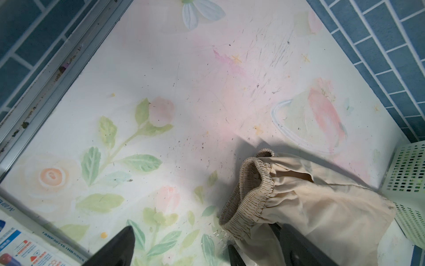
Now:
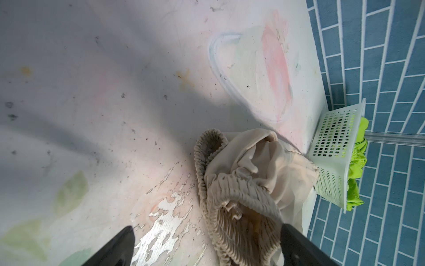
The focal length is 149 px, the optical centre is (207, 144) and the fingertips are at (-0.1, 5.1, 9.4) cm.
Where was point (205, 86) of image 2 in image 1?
[269, 131]
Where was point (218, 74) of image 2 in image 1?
[277, 124]
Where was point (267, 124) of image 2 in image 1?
[318, 154]
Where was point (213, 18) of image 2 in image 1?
[273, 97]
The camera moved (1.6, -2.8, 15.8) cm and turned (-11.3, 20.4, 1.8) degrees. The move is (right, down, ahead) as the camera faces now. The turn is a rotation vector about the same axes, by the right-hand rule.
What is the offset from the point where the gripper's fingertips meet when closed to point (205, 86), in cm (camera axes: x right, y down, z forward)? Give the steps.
Same point in image 1: (269, 131)
Lens distortion: small
Without the rotation = (269, 131) rotated by (11.3, -20.4, -1.8) degrees = (213, 101)
Disparity in y = 101 - 86 = 15 px
Pixels from centre = 101 - 144 = -43 px
Depth = (focal length · move down - pixels from centre · move ahead) / disparity = (149 · (-2.8) - (-43) · 15.8) / 15 = (-417.2 - (-679.4)) / 15 = 262.2 / 15 = 17.5 cm
Right of the camera ≈ -0.2 cm
Down from the camera ≈ -6.3 cm
Offset = (right, down, depth) - fingertips = (-0.2, -6.3, 17.5) - (-0.1, 5.1, 9.4) = (-0.1, -11.4, 8.1) cm
Would the fingertips close on that exact spot? no
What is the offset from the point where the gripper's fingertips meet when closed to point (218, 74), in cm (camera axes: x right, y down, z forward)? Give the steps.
Same point in image 1: (277, 124)
Lens distortion: small, but non-square pixels can throw off triangulation
Depth ≈ 19.2 cm
Right of the camera ≈ 1.4 cm
Down from the camera ≈ -8.3 cm
Offset = (right, down, depth) - fingertips = (1.4, -8.3, 19.2) - (-0.1, 5.1, 9.4) = (1.5, -13.4, 9.8) cm
Would the fingertips close on that exact spot? no
